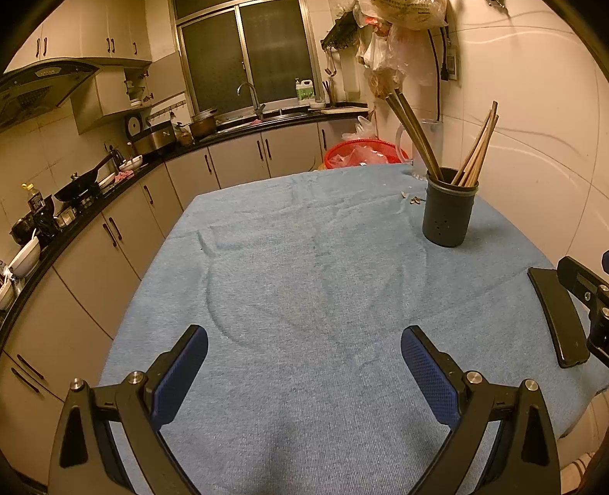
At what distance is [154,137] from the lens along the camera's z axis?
48.49 inches

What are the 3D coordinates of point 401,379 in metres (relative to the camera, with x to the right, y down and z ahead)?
(0.087, 0.116, 0.174)

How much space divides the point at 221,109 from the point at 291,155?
944 mm

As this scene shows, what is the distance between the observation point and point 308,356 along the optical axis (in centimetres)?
20.9

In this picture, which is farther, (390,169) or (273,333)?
(390,169)

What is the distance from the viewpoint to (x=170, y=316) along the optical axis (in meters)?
0.267

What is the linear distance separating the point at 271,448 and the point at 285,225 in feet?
1.104

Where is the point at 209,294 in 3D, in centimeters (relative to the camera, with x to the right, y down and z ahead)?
(-12.7, 6.2, 29.5)

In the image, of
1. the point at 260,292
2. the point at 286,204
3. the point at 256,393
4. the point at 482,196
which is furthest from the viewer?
the point at 482,196

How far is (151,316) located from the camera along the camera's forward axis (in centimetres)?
27.0

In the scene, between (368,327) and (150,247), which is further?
(150,247)

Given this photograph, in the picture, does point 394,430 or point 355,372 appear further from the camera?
point 355,372

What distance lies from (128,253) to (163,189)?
0.582 metres

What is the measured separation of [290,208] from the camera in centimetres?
46.1

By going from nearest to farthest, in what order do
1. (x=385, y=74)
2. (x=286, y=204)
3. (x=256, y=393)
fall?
1. (x=256, y=393)
2. (x=286, y=204)
3. (x=385, y=74)

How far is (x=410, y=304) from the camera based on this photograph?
24.1 centimetres

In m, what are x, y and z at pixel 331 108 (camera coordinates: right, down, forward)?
(0.192, -0.977, 1.456)

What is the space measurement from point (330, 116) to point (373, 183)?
106.5 cm

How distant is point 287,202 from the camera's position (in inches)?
19.08

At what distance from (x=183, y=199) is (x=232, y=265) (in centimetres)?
150.7

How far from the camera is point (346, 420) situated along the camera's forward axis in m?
0.153

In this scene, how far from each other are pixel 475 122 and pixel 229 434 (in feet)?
2.652

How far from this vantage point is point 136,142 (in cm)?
123.5
